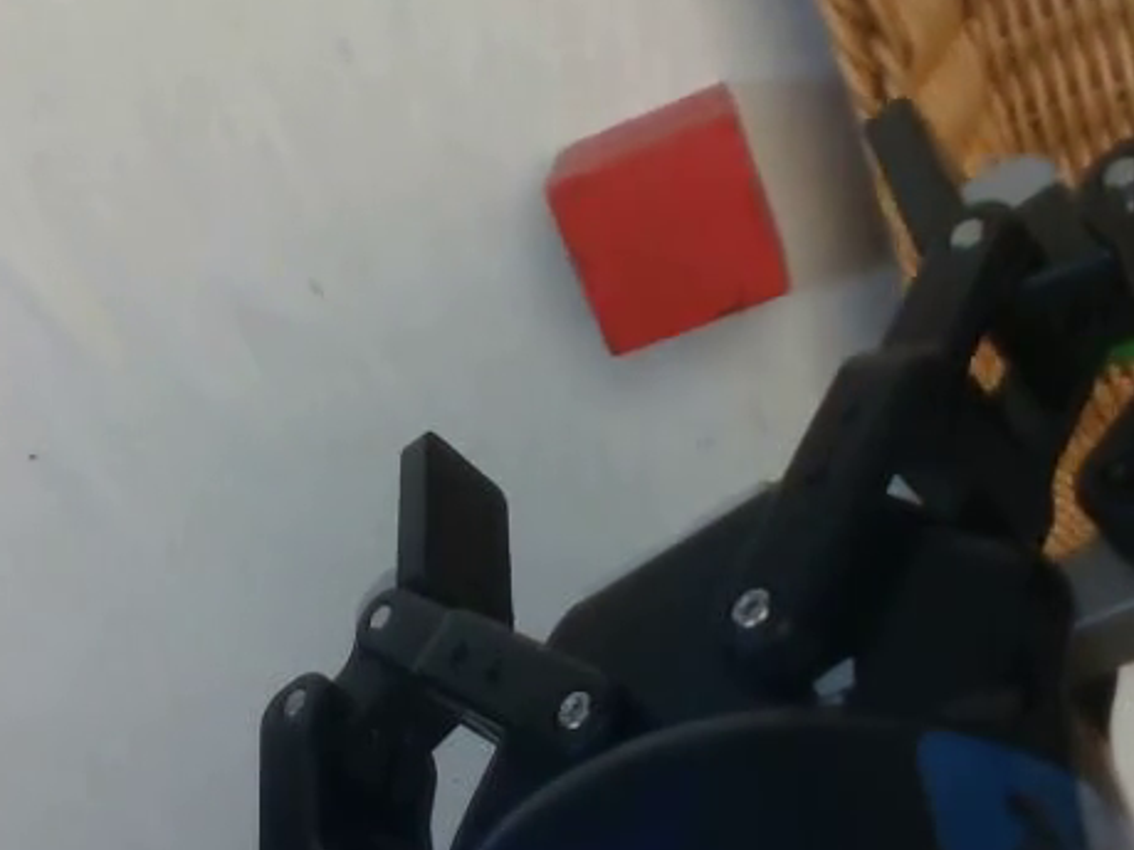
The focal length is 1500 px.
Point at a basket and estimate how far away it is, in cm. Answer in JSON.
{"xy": [1056, 30], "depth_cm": 37.8}
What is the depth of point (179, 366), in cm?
46.4
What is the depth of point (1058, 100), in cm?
38.6
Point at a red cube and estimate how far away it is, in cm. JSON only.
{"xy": [660, 198], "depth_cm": 37.2}
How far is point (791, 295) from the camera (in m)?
0.428
